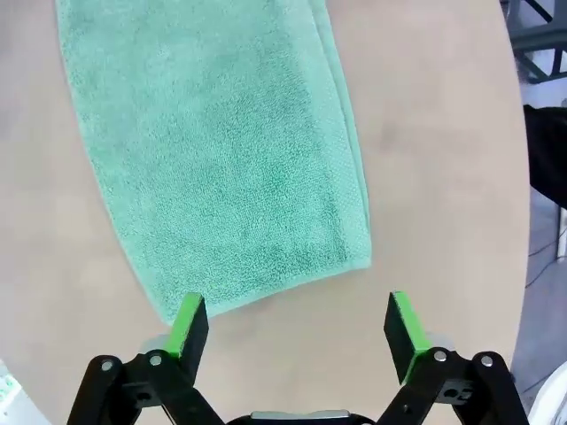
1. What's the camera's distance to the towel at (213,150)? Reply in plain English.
Depth: 8.1 inches.
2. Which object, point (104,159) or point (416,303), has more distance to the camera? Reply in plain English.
It would be point (416,303).
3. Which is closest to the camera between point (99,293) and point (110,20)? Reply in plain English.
Point (110,20) sits closer.
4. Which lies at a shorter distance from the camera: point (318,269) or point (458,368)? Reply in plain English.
Point (458,368) is closest.
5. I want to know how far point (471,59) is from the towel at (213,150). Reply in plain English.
Just about 8.3 inches.
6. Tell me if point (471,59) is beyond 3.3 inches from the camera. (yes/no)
Yes
